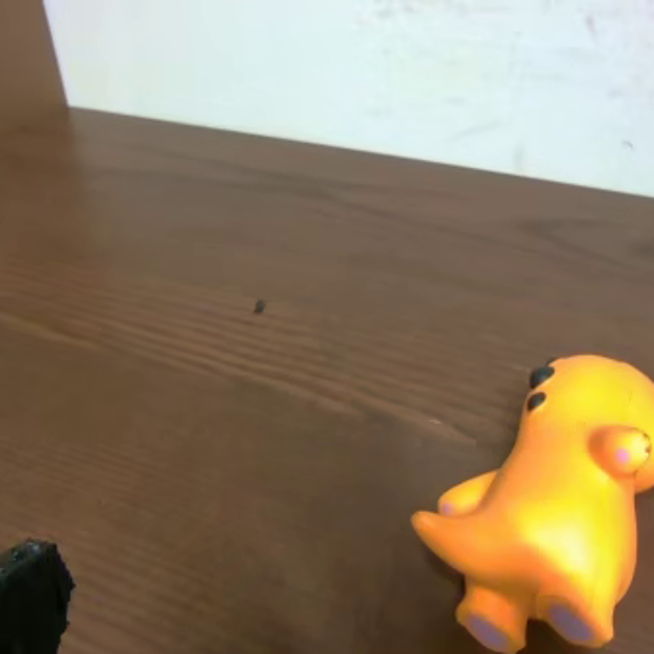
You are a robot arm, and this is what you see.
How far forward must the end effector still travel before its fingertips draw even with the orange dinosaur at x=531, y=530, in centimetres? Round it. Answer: I'd say 9 cm.
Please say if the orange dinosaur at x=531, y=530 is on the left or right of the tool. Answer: Right, no doubt.
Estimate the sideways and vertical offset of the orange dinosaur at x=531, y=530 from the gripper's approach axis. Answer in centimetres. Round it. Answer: It's 6 cm right and 7 cm down.
